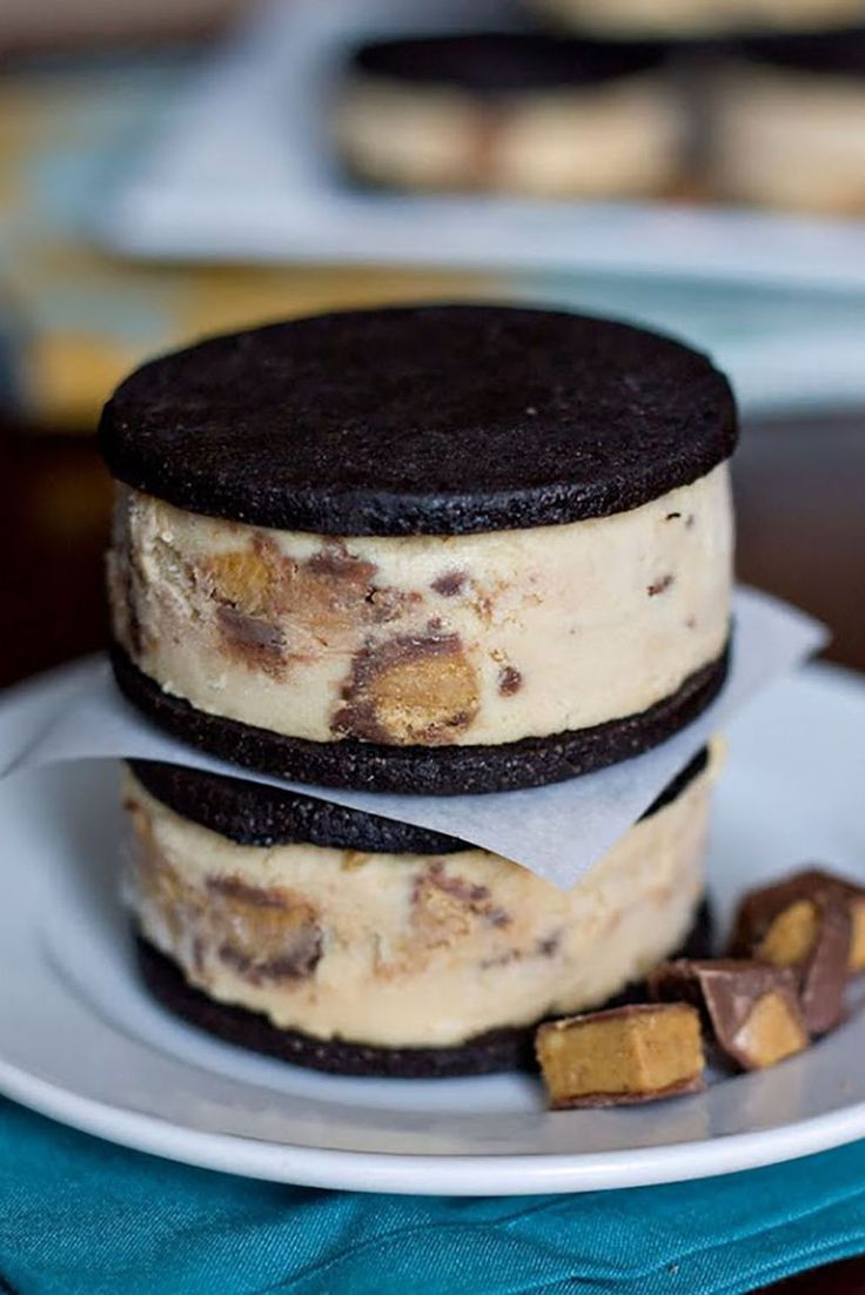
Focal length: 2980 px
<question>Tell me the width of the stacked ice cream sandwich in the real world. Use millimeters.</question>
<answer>69</answer>
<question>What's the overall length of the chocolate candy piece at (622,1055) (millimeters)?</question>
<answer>19</answer>
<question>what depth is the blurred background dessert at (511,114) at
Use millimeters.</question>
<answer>621</answer>
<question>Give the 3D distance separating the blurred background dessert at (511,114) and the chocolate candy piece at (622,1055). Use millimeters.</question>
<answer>319</answer>
